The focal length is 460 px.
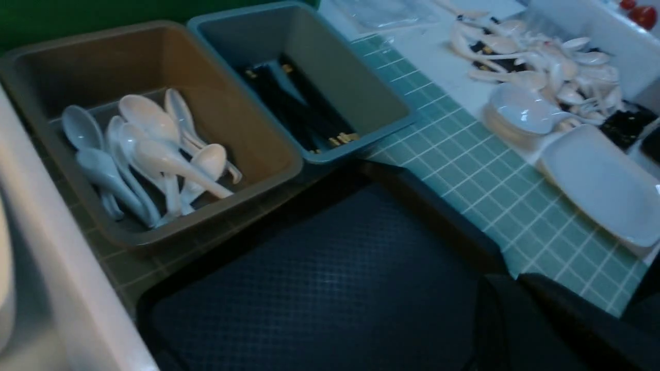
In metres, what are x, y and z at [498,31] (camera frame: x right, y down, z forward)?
(0.389, -0.372, 1.090)

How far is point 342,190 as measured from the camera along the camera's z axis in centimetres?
65.9

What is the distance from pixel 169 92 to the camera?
0.643 m

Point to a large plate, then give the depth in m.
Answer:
(604,180), 0.864 m

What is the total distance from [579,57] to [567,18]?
151 mm

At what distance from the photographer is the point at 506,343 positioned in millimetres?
88

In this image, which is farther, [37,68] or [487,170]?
[487,170]

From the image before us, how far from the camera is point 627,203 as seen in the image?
837mm

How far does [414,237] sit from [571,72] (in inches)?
24.43

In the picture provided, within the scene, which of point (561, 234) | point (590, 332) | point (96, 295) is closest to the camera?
point (590, 332)

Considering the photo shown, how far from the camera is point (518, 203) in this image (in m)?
0.760

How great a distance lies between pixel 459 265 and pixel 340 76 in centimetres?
34.9

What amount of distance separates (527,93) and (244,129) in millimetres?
609

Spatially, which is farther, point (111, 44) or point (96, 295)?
point (111, 44)

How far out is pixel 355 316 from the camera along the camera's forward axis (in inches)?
21.37

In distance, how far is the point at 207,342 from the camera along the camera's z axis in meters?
0.474

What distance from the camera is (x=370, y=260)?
59.8 centimetres

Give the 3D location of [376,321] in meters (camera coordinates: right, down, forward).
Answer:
(0.052, 0.153, 0.546)

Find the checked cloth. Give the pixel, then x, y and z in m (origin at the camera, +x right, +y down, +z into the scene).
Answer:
(463, 169), at (0.219, -0.036, 0.776)
